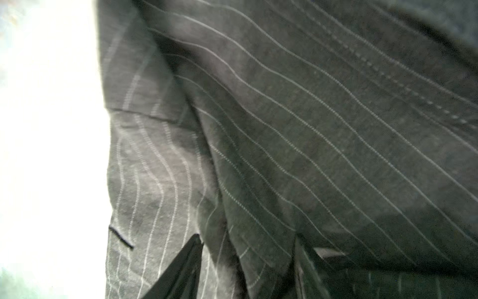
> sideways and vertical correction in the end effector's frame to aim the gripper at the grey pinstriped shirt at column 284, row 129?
right: 24 millimetres / up: 52 millimetres
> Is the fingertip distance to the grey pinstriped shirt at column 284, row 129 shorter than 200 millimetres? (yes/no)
yes
